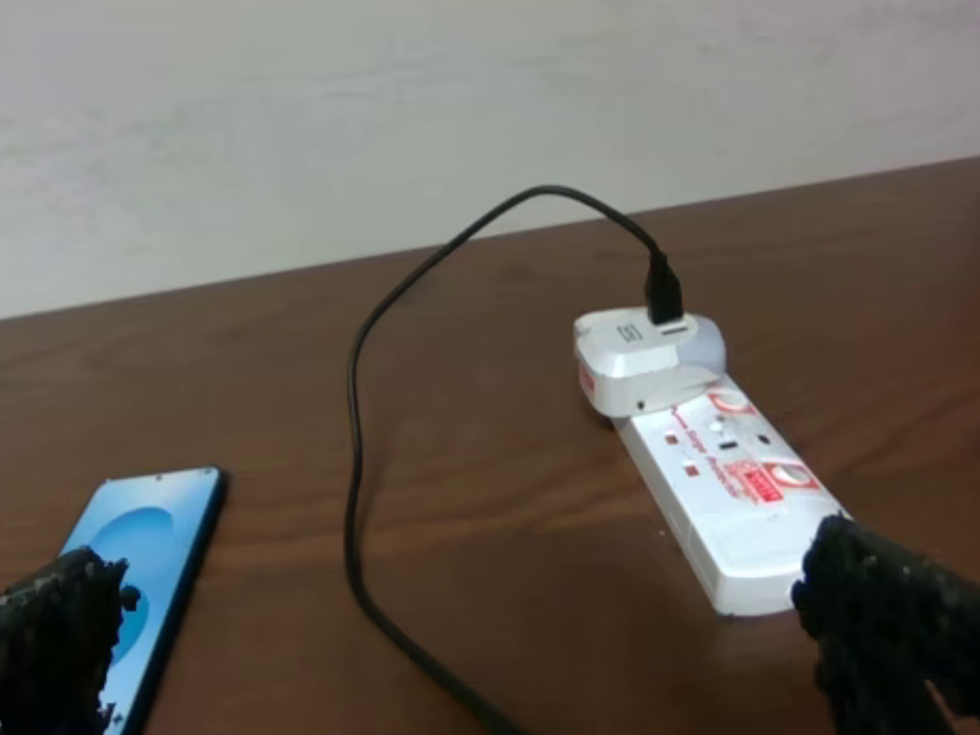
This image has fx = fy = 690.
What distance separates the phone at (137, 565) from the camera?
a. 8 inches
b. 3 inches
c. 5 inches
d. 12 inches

d. 12 inches

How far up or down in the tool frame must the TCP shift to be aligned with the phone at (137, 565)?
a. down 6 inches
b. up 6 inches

a. down 6 inches

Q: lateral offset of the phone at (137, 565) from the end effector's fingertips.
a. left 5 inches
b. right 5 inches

a. left 5 inches

